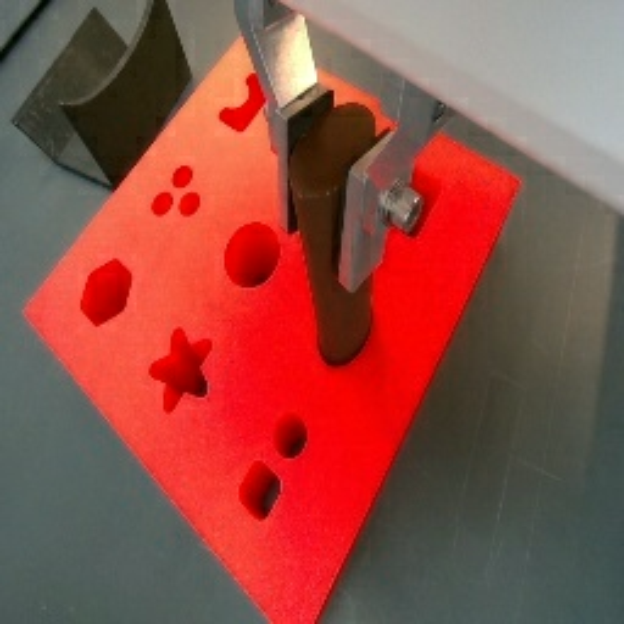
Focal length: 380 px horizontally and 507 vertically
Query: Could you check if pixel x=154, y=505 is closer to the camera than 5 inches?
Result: no
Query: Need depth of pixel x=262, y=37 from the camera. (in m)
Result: 0.114 meters
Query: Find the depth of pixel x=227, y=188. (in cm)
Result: 25.8 centimeters
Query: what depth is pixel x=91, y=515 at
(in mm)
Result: 246 millimeters
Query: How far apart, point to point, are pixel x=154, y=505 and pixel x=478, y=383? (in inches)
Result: 8.5 inches
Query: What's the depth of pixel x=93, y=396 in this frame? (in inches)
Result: 8.6 inches
